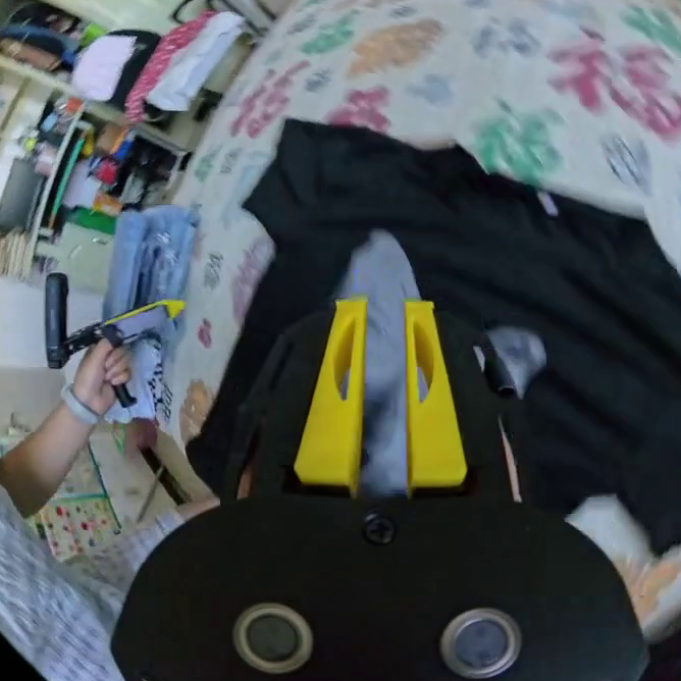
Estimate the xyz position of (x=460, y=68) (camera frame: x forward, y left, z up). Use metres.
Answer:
(0.273, -0.158, 0.391)

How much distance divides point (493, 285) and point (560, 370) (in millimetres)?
108

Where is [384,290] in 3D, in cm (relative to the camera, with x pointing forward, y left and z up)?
(32.8, -5.1, 5.9)

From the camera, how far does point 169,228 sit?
522 mm

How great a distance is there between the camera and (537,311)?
23.3 cm

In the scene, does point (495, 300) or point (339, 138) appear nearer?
point (495, 300)

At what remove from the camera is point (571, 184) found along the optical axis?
0.208 metres

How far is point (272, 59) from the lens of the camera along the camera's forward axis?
1.786ft

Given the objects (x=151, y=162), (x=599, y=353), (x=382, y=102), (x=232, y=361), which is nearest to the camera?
(x=599, y=353)

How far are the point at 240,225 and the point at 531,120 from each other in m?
0.490

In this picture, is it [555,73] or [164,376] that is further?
[164,376]

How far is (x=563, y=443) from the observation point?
21.4cm

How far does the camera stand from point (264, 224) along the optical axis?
0.446 m

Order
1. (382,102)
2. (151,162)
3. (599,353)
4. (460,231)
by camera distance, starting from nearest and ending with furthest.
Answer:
(599,353), (460,231), (382,102), (151,162)

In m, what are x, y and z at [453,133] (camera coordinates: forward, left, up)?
(0.282, -0.133, 0.259)

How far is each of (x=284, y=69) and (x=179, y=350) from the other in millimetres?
695

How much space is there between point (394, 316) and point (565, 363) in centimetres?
18.9

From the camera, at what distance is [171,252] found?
534 millimetres

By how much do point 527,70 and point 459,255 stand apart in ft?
0.976

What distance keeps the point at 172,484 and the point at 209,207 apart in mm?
2053

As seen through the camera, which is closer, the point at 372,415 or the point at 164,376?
the point at 372,415

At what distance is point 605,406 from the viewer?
0.191 meters

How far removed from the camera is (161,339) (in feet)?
2.070
